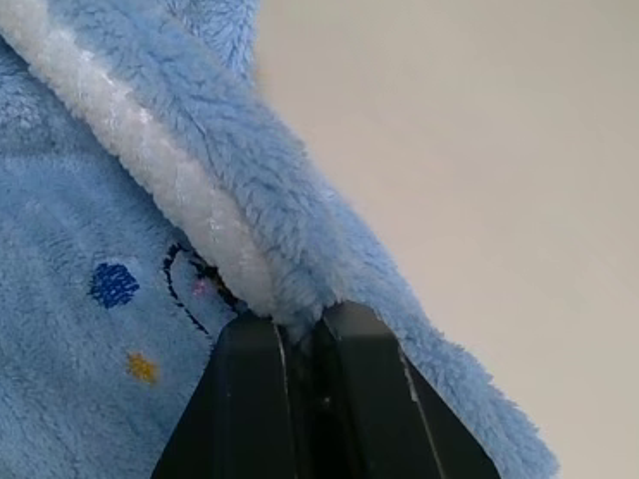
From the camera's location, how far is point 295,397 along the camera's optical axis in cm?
7.4

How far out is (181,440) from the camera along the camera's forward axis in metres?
0.066

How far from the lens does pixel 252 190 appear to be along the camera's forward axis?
9.3cm

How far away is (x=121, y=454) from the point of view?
0.092 meters

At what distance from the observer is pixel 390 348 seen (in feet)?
0.253

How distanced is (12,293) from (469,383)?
7.0 centimetres

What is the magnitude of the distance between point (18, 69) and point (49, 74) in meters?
0.012

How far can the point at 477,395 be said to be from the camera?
0.106 metres

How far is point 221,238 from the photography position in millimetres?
94

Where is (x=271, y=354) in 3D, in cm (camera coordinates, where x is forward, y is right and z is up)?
(7.6, -0.5, -1.3)

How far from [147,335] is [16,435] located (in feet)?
0.081

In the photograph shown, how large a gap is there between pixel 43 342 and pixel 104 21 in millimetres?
49

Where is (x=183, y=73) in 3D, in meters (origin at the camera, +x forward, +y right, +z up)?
(0.099, -0.020, 0.024)

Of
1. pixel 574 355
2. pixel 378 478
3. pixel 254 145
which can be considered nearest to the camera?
pixel 378 478

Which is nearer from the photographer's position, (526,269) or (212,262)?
(212,262)

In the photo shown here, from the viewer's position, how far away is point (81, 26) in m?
0.099

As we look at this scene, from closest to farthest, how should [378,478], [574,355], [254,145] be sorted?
[378,478] < [254,145] < [574,355]

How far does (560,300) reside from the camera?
202 millimetres

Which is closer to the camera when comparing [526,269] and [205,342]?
[205,342]

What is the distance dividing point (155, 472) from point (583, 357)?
0.156m

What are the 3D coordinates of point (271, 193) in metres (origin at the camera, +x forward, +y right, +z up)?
(0.093, -0.007, 0.006)

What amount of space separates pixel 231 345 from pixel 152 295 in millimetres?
34

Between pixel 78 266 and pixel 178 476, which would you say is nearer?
pixel 178 476
